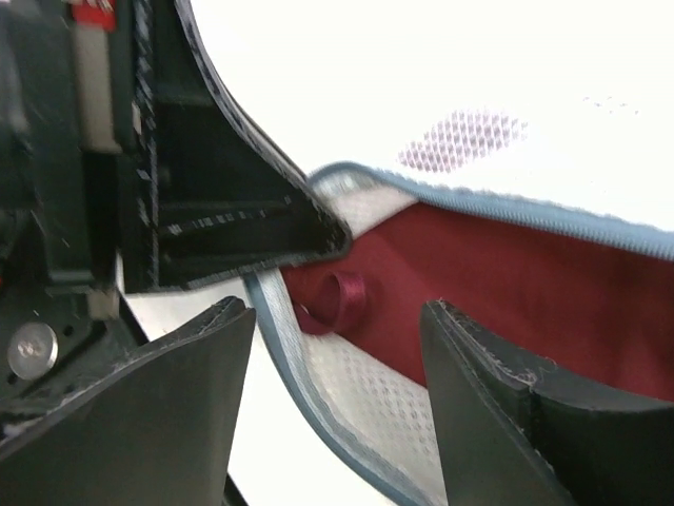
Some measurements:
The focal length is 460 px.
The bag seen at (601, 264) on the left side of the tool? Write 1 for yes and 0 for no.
0
